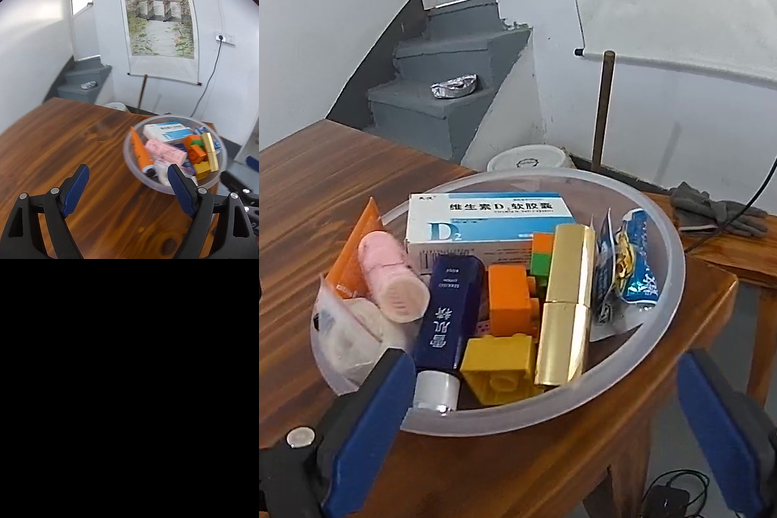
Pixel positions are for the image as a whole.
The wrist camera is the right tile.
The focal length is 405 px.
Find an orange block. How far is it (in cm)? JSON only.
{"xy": [509, 300], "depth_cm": 18.6}
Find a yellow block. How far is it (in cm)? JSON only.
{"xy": [501, 366], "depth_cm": 17.2}
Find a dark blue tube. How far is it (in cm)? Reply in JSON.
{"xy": [447, 317], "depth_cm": 19.1}
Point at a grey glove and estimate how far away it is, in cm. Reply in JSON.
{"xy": [717, 208], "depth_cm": 76.9}
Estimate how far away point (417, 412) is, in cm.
15.4
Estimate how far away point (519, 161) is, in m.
1.47
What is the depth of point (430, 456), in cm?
17.2
